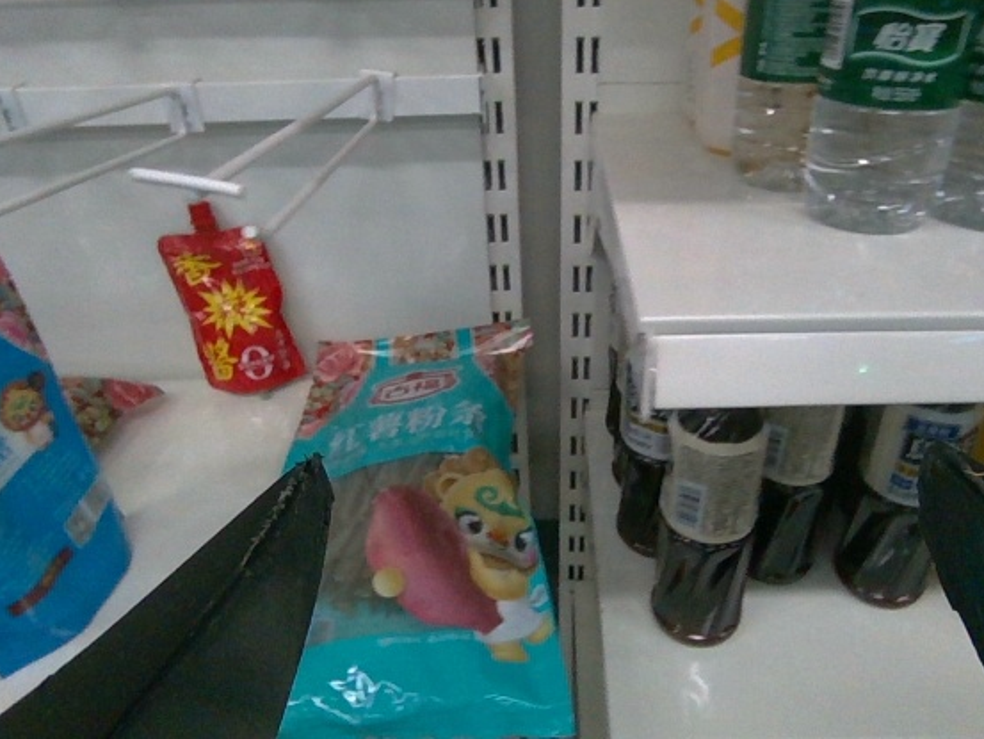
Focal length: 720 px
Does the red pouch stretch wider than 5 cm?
yep
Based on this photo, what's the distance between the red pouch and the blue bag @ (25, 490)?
24.5 cm
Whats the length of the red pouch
17.6 cm
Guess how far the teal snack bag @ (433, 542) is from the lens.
44.1 cm
